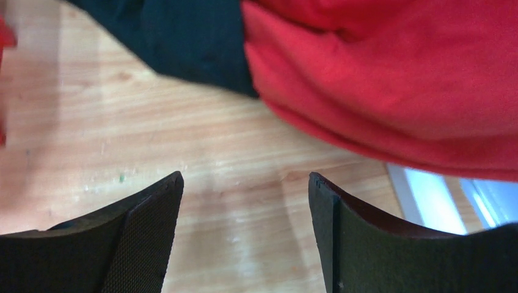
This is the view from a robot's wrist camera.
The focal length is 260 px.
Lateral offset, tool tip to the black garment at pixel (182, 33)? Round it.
It comes to 5 centimetres to the left.
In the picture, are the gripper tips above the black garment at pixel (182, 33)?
No.
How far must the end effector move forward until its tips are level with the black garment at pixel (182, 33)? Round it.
10 centimetres ahead.
